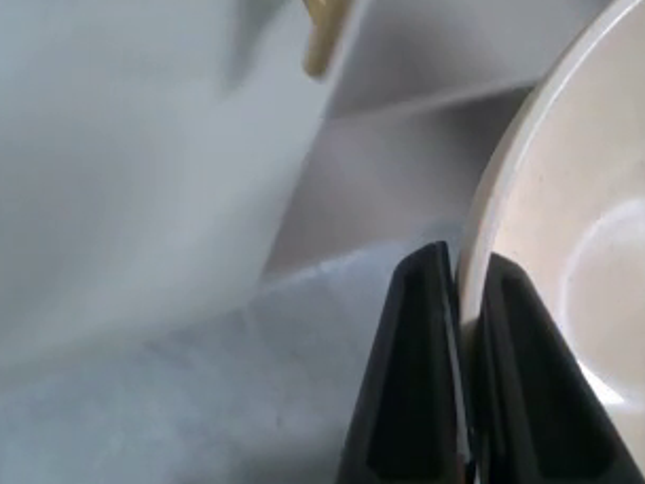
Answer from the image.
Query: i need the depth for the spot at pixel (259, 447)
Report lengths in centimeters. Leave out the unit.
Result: 78.0
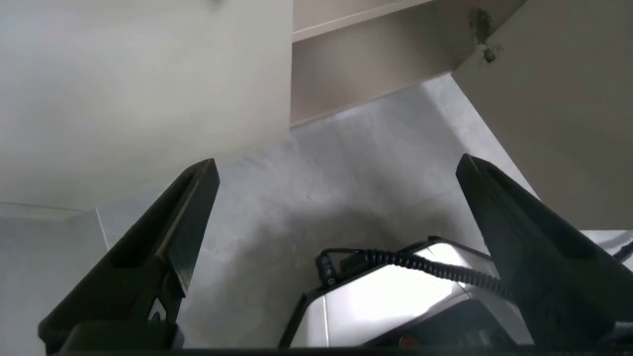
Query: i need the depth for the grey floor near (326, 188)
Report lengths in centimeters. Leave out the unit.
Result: 75.1
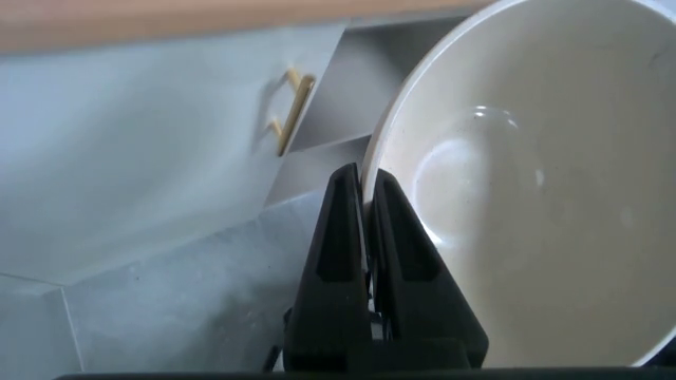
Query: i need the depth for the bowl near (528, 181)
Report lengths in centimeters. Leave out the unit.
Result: 15.9
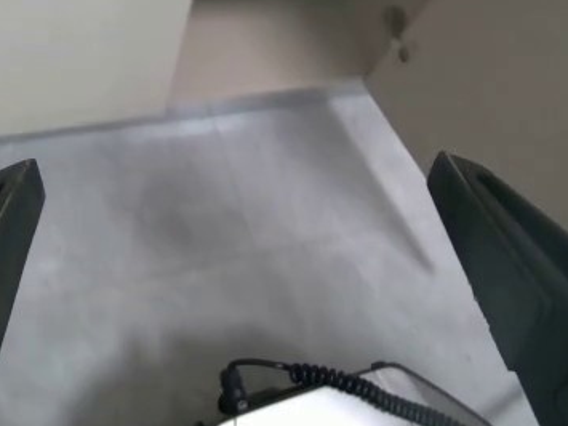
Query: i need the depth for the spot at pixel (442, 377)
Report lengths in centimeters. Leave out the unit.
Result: 96.2
